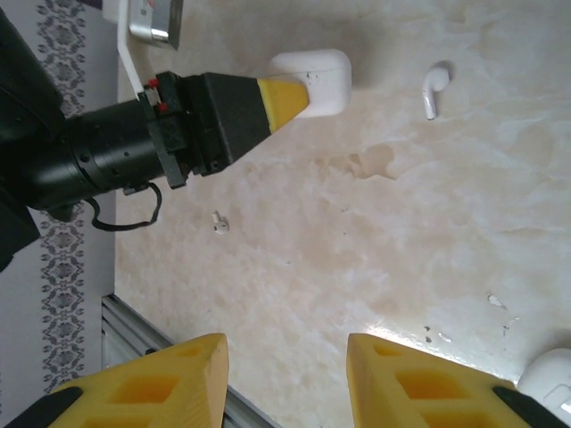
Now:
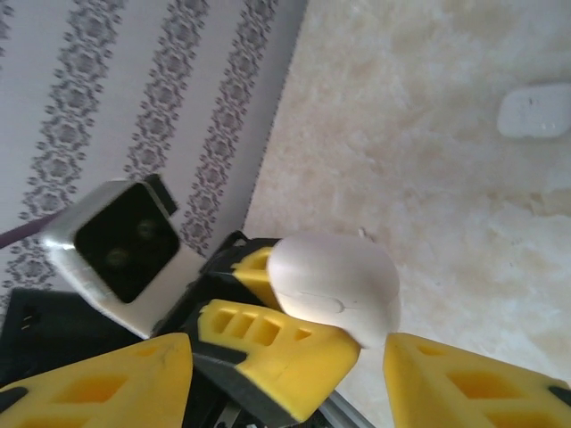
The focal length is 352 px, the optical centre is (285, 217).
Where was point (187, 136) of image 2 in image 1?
hidden
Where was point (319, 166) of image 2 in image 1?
hidden
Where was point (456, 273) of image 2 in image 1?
[301, 249]
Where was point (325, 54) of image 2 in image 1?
hidden
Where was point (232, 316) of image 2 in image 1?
out of view
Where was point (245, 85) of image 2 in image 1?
[74, 62]
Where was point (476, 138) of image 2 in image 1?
hidden
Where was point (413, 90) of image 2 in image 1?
[235, 49]
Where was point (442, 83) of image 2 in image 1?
[259, 38]
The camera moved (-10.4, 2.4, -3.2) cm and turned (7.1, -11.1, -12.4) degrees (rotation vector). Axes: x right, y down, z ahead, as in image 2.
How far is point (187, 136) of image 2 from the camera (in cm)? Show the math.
In image 1: hidden, so can't triangulate
Estimated depth ~ 69.5 cm
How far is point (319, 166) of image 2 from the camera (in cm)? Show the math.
In image 1: hidden, so can't triangulate
Estimated depth ~ 56.2 cm
